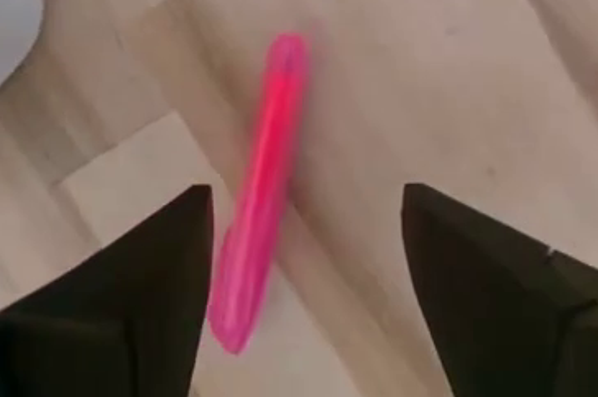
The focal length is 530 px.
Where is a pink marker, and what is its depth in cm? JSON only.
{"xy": [247, 253], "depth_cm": 14.3}
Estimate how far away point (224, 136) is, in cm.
14.7
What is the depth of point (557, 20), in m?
0.133
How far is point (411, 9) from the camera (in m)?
0.136
